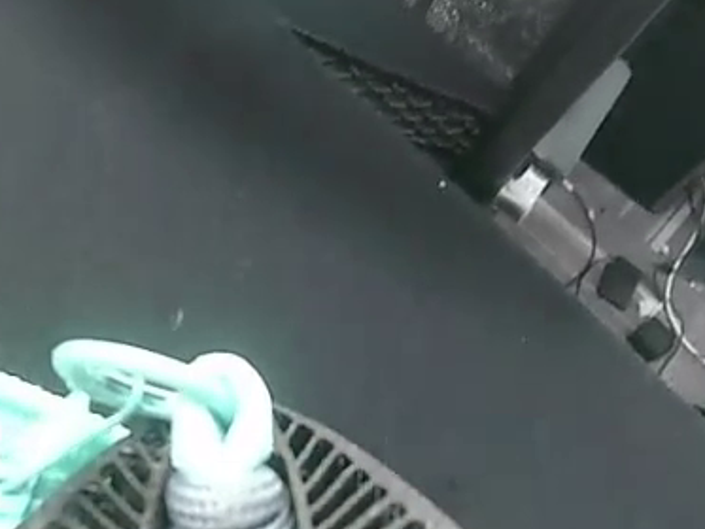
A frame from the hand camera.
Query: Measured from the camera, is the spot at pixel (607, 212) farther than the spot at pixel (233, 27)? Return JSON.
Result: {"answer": true}
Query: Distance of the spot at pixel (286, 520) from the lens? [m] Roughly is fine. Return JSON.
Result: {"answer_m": 0.11}
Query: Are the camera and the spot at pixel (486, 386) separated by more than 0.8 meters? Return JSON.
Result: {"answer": false}
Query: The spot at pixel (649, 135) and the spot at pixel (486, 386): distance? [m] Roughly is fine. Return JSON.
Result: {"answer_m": 1.33}
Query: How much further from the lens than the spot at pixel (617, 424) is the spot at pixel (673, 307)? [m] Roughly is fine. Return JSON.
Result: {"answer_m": 1.13}
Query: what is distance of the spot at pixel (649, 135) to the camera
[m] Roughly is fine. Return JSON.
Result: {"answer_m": 1.64}
